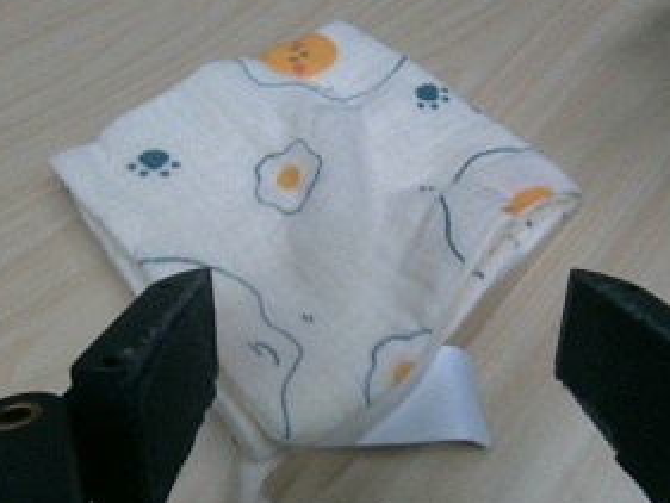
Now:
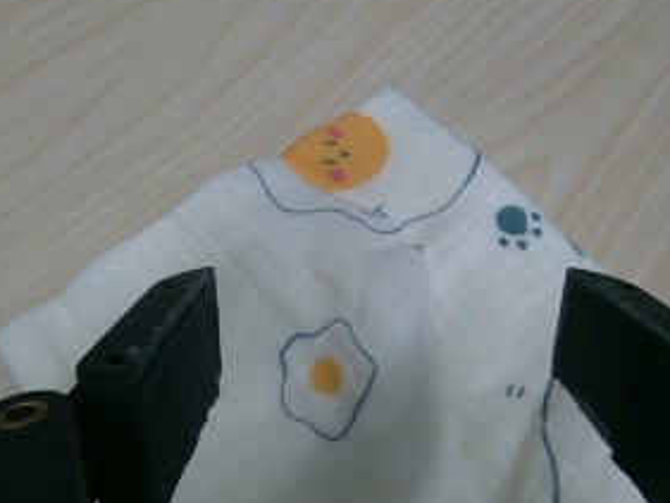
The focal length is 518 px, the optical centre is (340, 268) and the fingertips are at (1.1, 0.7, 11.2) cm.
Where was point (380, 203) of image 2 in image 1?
[331, 85]
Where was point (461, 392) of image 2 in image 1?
[387, 188]
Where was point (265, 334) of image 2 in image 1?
[244, 155]
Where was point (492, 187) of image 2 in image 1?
[413, 74]
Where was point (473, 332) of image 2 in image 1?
[396, 155]
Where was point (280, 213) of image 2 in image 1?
[256, 85]
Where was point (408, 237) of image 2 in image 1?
[351, 103]
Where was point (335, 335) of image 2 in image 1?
[295, 150]
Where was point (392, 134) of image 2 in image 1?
[340, 44]
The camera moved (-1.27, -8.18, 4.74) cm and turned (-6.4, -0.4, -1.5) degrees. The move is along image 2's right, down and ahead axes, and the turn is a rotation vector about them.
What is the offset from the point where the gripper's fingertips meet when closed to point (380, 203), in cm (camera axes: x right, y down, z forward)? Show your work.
Match in image 1: (331, 85)
Lens distortion: small
Corrected for the turn = (331, 85) rotated by (6.4, 0.4, 1.5) degrees = (340, 17)
Shift in y = 17 - 203 = -186 px
Pixels from centre = 17 - 268 = -251 px
Depth = (focal length * move down - pixels from centre * move ahead) / shift = (518 * (-8.18) - (-251) * 4.74) / (-186) = (-4237.24 - (-1189.74)) / (-186) = -3047.5 / (-186) = 16.4 cm
Right of the camera = (x - centre x) * depth / focal length = (380 - 340) * 16.4 / 518 = 1.3 cm
Down from the camera = (y - centre y) * depth / focal length = (203 - 268) * 16.4 / 518 = -2.1 cm
From the fingertips = (right, down, depth) - fingertips = (1.3, -2.1, 16.4) - (1.1, 0.7, 11.2) = (0.2, -2.8, 5.2) cm
Between the fingers? no
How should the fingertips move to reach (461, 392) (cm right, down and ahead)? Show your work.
Match in image 1: (387, 188)
Lens distortion: small
Corrected for the turn = (387, 188) rotated by (6.4, 0.4, 1.5) degrees = (395, 129)
Shift in y = 129 - 392 = -263 px
Pixels from centre = 129 - 268 = -139 px
Depth = (focal length * move down - pixels from centre * move ahead) / shift = (518 * (-8.18) - (-139) * 4.74) / (-263) = (-4237.24 - (-658.86)) / (-263) = -3578.38 / (-263) = 13.6 cm
Right of the camera = (x - centre x) * depth / focal length = (461 - 340) * 13.6 / 518 = 3.2 cm
Down from the camera = (y - centre y) * depth / focal length = (392 - 268) * 13.6 / 518 = 3.3 cm
From the fingertips = (right, down, depth) - fingertips = (3.2, 3.3, 13.6) - (1.1, 0.7, 11.2) = (2.1, 2.6, 2.4) cm
Between the fingers? no
